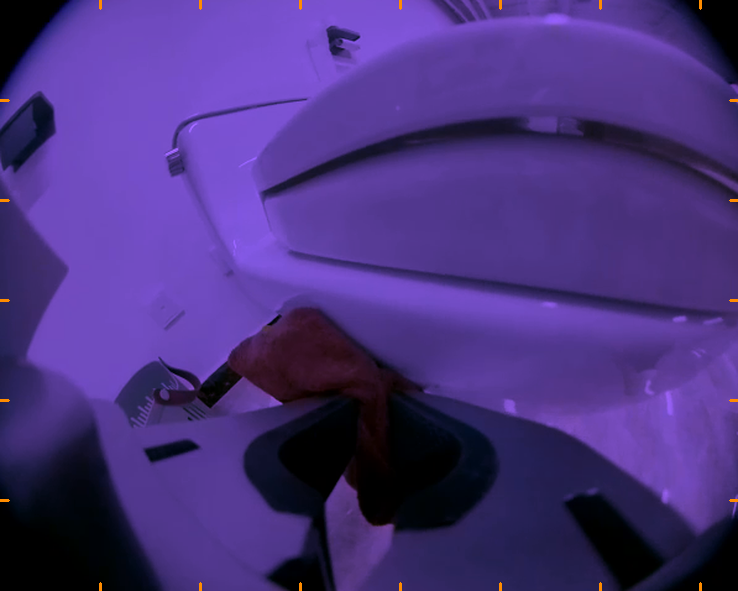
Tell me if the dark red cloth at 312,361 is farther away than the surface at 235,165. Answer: no
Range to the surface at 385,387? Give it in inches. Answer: ~3.8 inches
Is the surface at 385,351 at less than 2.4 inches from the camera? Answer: no
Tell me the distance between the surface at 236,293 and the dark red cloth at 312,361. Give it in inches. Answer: ~23.1 inches
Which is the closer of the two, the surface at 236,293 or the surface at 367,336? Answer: the surface at 367,336
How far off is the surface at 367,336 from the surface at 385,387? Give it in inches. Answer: ~1.2 inches
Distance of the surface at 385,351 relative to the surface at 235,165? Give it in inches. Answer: ~12.2 inches
